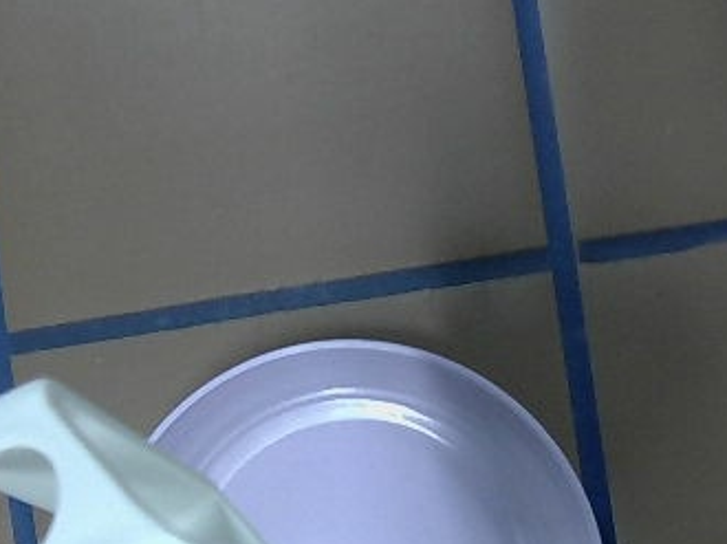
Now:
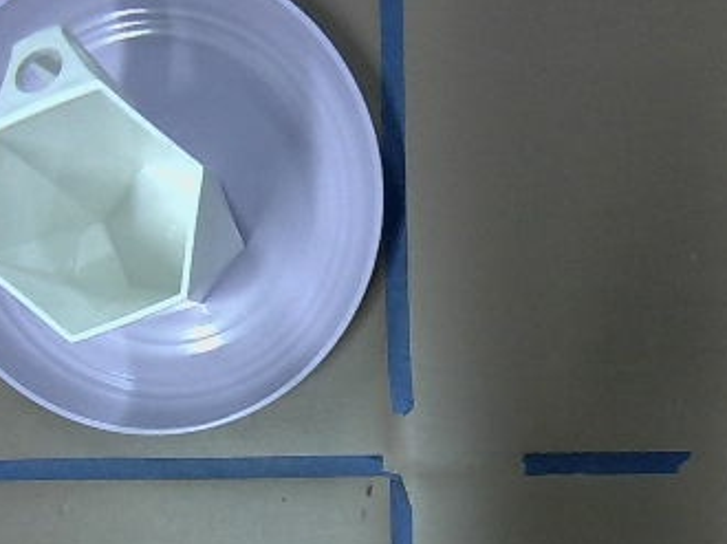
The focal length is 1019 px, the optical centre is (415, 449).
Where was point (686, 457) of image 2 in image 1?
out of view
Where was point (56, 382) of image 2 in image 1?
out of view
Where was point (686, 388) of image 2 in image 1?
out of view
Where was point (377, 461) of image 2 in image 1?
out of view
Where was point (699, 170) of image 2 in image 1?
out of view
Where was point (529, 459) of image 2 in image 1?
out of view
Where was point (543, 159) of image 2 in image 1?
out of view
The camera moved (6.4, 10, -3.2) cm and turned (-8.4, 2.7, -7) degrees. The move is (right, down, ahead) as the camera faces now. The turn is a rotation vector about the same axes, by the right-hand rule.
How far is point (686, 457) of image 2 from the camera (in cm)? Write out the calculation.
Same point in image 1: out of view, so can't triangulate
Depth by eye ≈ 45.8 cm
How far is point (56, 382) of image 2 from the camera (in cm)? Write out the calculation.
Same point in image 1: out of view, so can't triangulate
Depth by eye ≈ 45.2 cm
